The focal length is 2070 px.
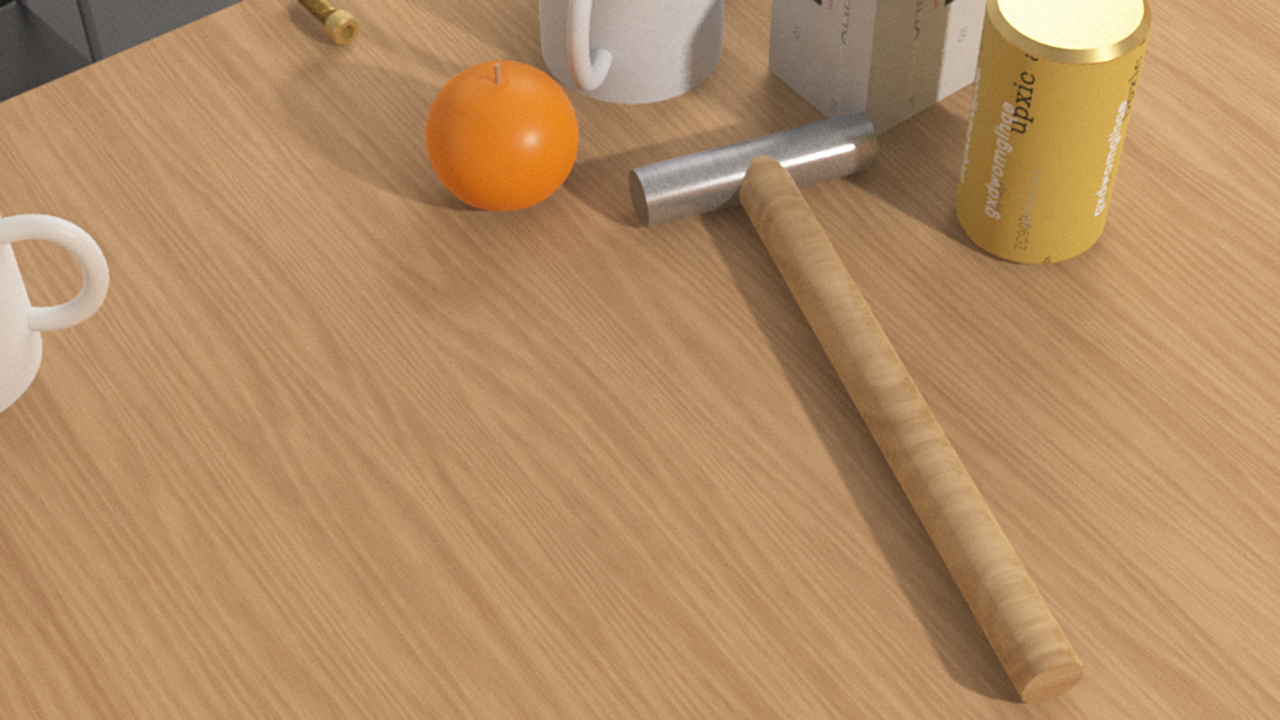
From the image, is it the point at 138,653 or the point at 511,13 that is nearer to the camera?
the point at 138,653

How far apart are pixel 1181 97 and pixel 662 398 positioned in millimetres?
308

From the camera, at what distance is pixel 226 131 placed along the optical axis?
0.963m

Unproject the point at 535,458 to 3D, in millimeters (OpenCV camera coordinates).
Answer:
(-42, 40, 834)

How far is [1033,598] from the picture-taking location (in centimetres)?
75.9

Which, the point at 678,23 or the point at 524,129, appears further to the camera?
the point at 678,23

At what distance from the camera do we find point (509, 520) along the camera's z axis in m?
0.814

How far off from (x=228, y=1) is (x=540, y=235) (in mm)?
1571

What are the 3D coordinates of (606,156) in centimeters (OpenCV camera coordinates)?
(-1.5, -9.4, 95.1)

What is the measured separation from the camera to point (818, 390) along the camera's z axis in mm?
857

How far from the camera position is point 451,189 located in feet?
2.972

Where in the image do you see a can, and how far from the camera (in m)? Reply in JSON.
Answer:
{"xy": [1048, 124], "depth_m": 0.839}

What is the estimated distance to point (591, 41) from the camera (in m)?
0.952

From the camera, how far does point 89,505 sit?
819 mm

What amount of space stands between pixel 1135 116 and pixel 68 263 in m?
0.492

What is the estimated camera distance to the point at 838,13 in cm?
92.0

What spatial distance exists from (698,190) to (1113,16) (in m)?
0.193

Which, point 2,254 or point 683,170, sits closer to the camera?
point 2,254
